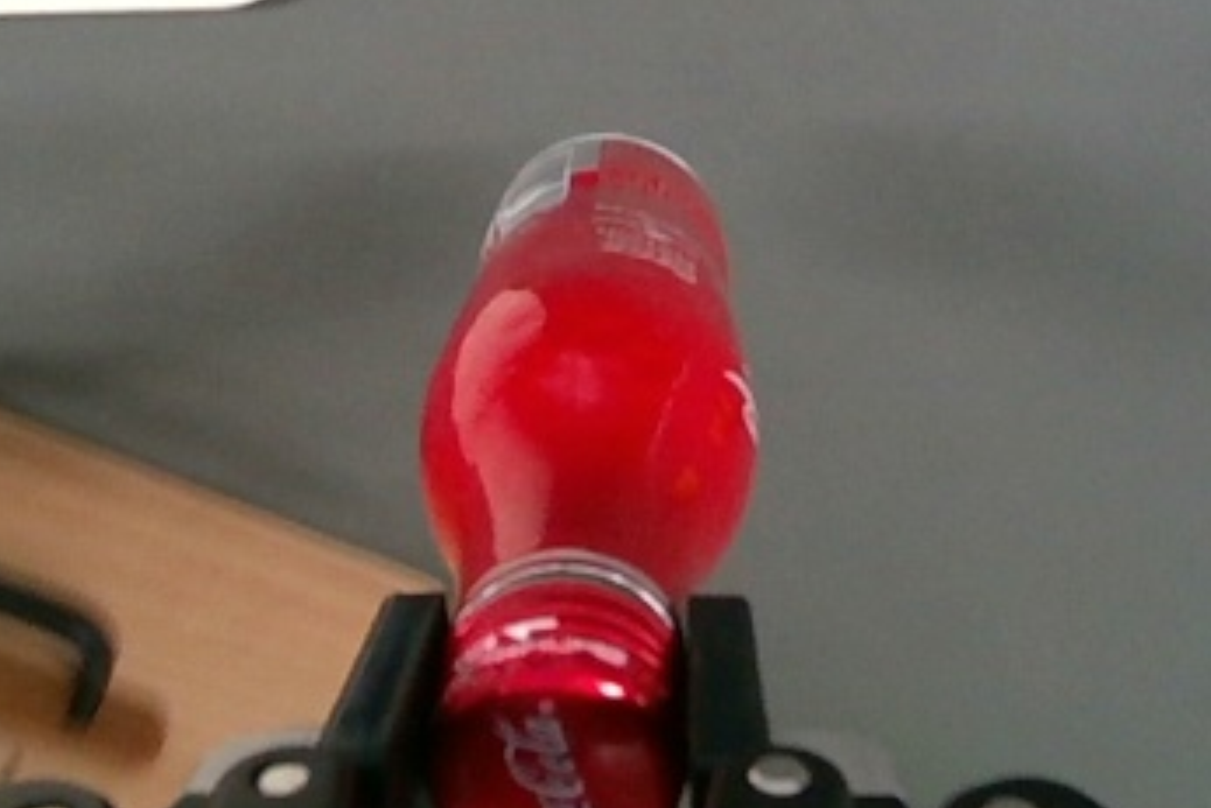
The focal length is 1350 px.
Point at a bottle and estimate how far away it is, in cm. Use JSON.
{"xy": [589, 417], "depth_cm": 18.1}
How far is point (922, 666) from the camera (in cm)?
53.8
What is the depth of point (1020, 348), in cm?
49.2
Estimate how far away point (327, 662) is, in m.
0.452
